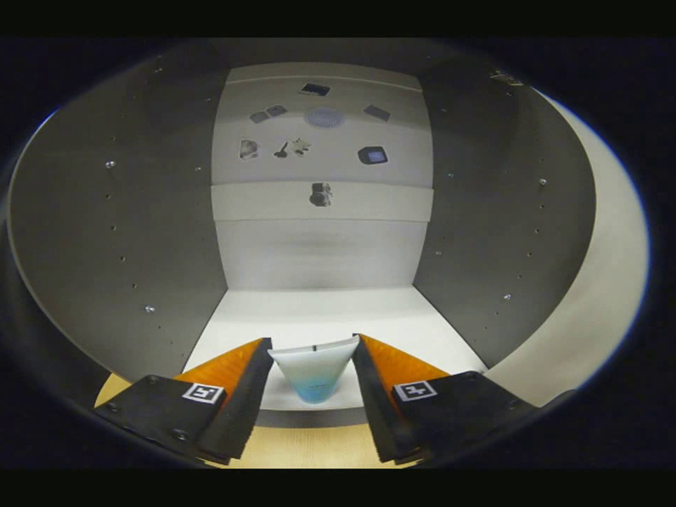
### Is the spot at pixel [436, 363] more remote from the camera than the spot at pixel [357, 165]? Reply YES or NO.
NO

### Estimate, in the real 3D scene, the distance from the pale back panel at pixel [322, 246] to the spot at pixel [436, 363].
Around 11.6 inches, point to point.

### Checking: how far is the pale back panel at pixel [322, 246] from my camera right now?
16.5 inches or so.

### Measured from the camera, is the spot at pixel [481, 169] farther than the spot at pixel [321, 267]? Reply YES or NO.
NO

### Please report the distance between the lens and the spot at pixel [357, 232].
Approximately 16.5 inches.

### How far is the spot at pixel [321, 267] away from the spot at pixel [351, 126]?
Around 12.0 inches.

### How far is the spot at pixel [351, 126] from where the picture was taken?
Looks like 13.7 inches.

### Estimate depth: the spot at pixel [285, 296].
The spot at pixel [285, 296] sits about 16.0 inches away.

